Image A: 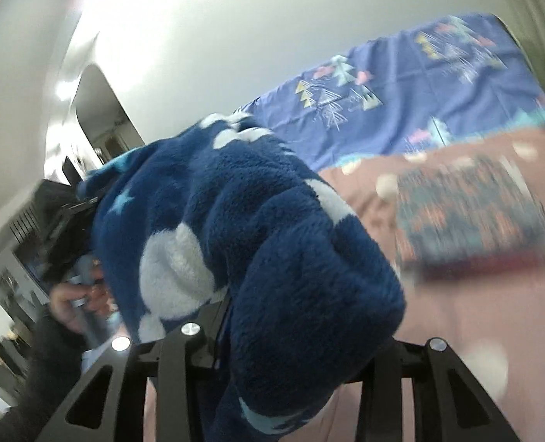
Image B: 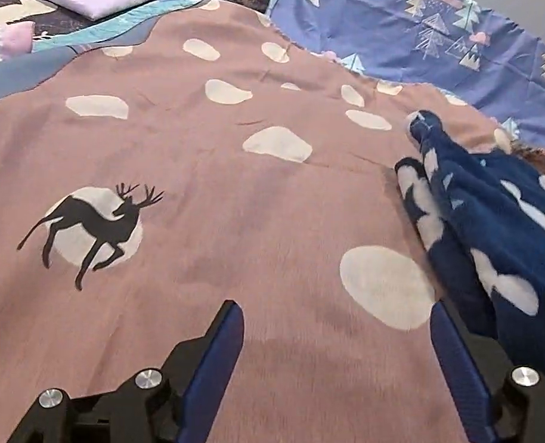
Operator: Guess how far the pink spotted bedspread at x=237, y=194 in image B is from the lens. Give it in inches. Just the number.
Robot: 10.6
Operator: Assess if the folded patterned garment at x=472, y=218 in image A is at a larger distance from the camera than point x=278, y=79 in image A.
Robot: nope
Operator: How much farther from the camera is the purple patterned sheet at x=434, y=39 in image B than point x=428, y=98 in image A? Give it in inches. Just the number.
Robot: 14.5
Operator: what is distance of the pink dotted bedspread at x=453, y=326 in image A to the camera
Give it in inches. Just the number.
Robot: 7.5
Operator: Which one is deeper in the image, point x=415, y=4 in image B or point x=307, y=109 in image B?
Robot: point x=415, y=4 in image B
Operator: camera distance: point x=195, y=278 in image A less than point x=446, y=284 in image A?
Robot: yep
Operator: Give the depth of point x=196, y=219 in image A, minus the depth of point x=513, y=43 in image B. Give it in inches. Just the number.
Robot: -37.1
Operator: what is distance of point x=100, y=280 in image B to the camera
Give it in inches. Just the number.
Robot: 7.2
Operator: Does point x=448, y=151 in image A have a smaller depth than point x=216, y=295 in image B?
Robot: nope
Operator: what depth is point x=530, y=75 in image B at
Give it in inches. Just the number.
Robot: 41.5
